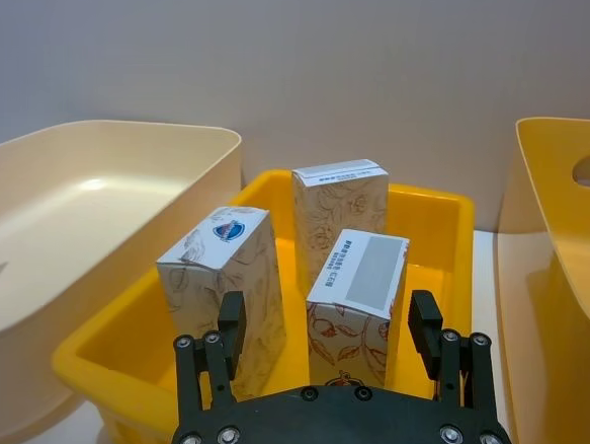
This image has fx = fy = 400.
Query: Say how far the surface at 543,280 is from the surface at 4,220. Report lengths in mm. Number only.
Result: 488
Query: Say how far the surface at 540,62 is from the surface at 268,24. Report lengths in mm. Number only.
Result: 243
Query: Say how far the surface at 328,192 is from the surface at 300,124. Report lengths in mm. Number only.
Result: 180
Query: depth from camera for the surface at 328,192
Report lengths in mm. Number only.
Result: 261
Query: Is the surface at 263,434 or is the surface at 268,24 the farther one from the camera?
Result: surface at 268,24
